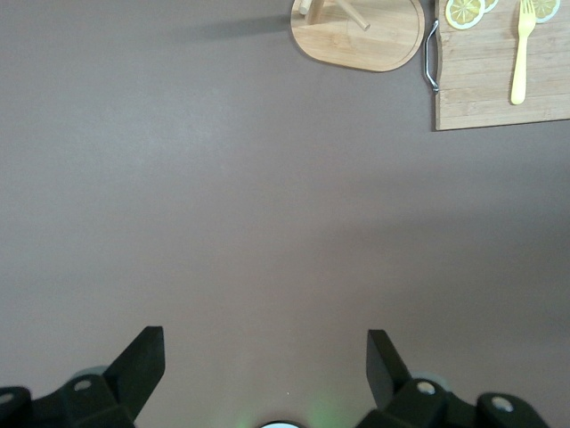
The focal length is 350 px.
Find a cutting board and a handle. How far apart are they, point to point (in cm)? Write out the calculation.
Cutting board: pixel (476, 57), depth ~ 56.6 cm
Handle: pixel (519, 79), depth ~ 56.8 cm
Offset across the image ~ 8.2 cm
Depth offset = 56.8 - 56.6 = 0.2 cm
Straight-line distance = sqrt(offset across the image**2 + depth offset**2) = sqrt(8.2**2 + 0.2**2) = 8.2 cm
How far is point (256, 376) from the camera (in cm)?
68.7
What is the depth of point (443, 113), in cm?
58.2
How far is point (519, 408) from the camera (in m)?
0.10
